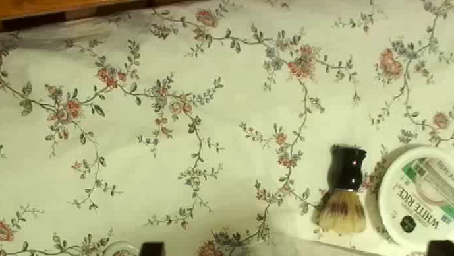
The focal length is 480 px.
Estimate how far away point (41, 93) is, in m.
0.498
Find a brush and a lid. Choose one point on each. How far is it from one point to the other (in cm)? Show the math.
Brush: at (342, 213), depth ≈ 58.4 cm
Lid: at (424, 202), depth ≈ 61.9 cm
Difference in the image plane ≈ 11.5 cm
Depth difference = 61.9 - 58.4 = 3.5 cm
Straight-line distance = √(difference in the image plane² + depth difference²) = √(11.5² + 3.5²) = 12.0 cm
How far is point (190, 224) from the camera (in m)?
0.560
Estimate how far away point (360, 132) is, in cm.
60.4
